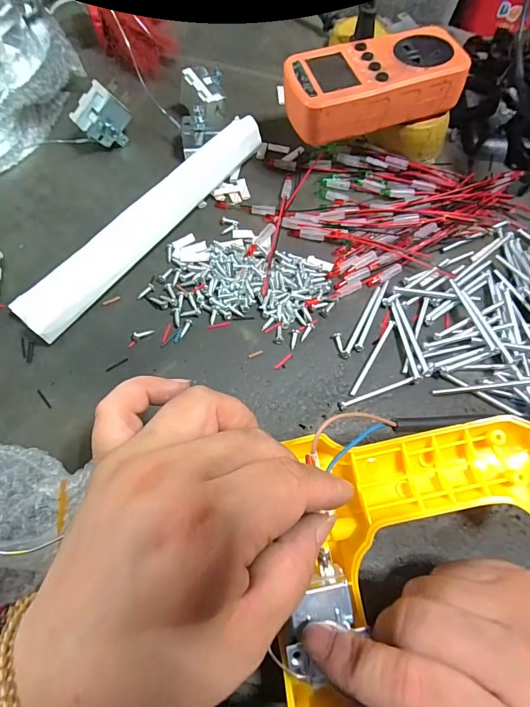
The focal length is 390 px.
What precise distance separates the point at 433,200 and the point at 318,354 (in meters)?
0.160

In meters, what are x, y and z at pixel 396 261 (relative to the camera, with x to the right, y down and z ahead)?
(0.097, -0.068, 0.288)

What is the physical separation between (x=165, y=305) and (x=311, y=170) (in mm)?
170

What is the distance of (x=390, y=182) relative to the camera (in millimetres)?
317

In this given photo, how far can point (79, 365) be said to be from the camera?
0.248m

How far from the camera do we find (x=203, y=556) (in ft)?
0.358

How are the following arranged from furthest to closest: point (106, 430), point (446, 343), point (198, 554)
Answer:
point (446, 343), point (106, 430), point (198, 554)

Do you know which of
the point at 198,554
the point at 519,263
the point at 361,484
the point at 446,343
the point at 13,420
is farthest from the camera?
the point at 519,263

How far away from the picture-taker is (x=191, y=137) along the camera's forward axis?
315 mm

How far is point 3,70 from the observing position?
0.287 m

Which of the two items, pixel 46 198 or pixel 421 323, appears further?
pixel 46 198

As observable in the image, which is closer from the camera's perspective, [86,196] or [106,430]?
[106,430]

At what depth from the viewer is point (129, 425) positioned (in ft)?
0.524

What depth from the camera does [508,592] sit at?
0.491ft

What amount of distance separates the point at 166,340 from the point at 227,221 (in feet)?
0.357

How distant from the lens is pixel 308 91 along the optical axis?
0.898 ft

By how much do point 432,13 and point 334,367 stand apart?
1.439 ft

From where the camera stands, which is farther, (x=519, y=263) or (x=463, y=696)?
(x=519, y=263)

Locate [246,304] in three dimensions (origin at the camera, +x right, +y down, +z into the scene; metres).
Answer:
(-0.013, -0.034, 0.268)

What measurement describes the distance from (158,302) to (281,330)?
3.42 inches

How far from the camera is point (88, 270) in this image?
0.264 metres

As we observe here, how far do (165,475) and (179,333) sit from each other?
0.472ft

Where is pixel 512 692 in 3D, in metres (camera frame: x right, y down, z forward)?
(0.077, 0.106, 0.122)
